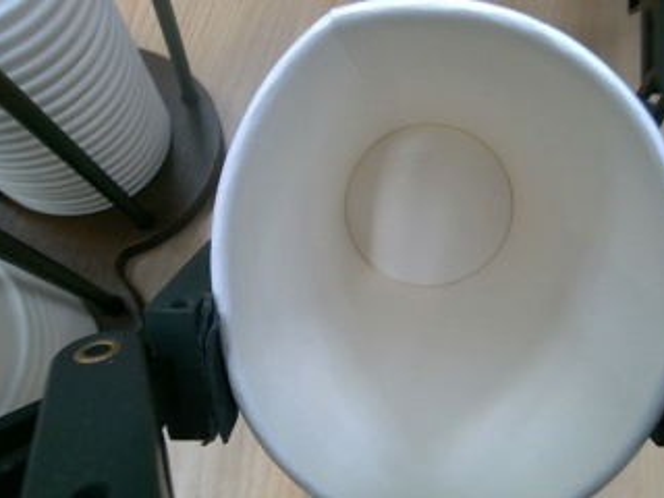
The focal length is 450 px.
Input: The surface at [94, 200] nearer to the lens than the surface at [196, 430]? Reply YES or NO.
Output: NO
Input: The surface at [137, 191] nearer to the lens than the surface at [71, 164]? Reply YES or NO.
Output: NO
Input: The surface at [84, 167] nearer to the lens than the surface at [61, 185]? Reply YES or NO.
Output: YES
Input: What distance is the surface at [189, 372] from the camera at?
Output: 6.6 centimeters
